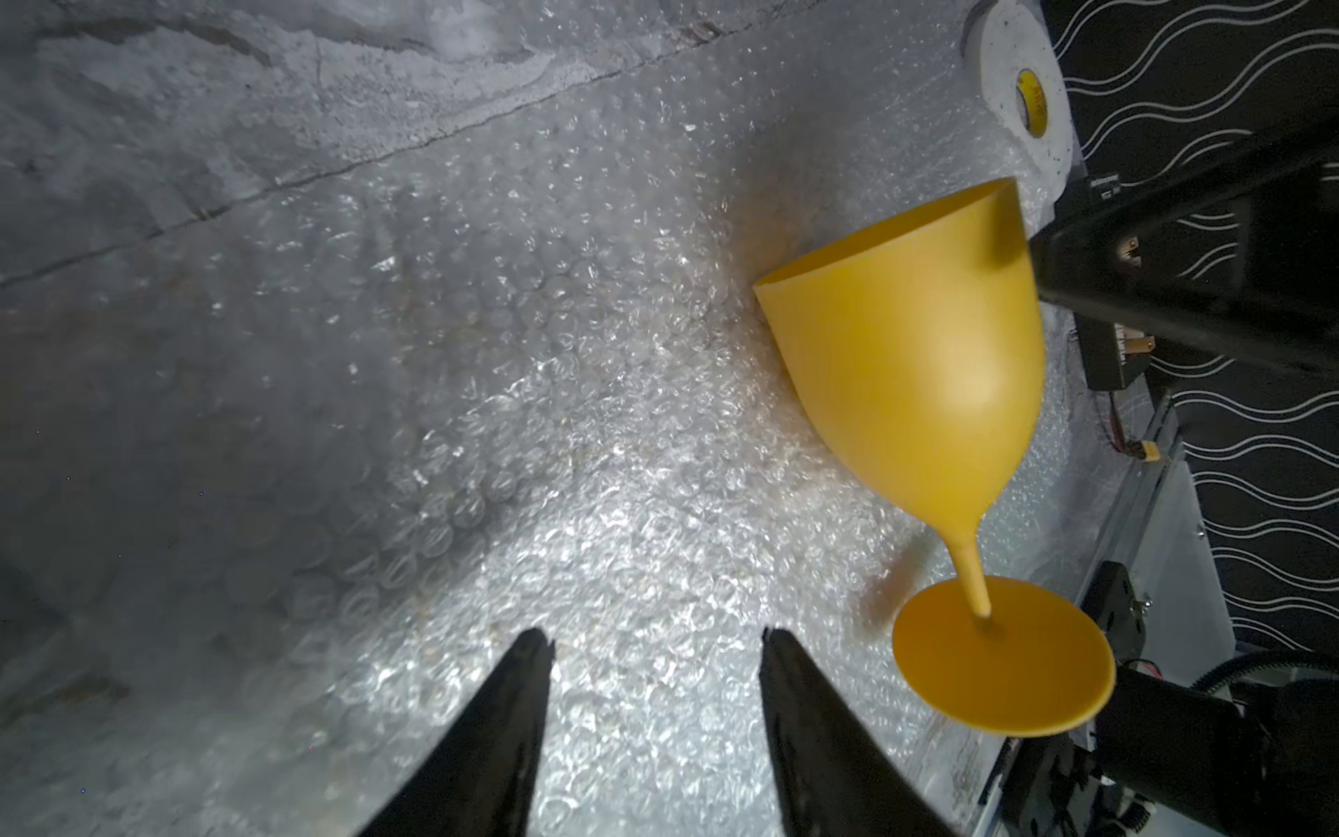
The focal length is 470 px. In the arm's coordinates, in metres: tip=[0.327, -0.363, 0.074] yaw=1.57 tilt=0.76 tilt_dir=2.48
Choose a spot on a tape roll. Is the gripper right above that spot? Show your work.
Tape roll: pixel (1011, 56)
Spot straight below the gripper: (564, 589)
Error right in the image: about 0.275 m
Error up in the image: about 0.270 m
Image right, in the arm's axes = (cos(yaw), sin(yaw)) = (cos(1.57), sin(1.57)) = (0.001, 1.000)
Image up, in the arm's axes = (-sin(yaw), cos(yaw)) = (-1.000, 0.001)
Move = error right * image right + error up * image up = 0.275 * (0.001, 1.000) + 0.270 * (-1.000, 0.001) = (-0.270, 0.275) m
New position = tip + move = (0.327, -0.363) + (-0.270, 0.275) = (0.057, -0.088) m
Distance to move = sqrt((-0.270)^2 + 0.275^2) = 0.385 m
Lined up (within 0.02 m)? 0.385 >= 0.02, so no
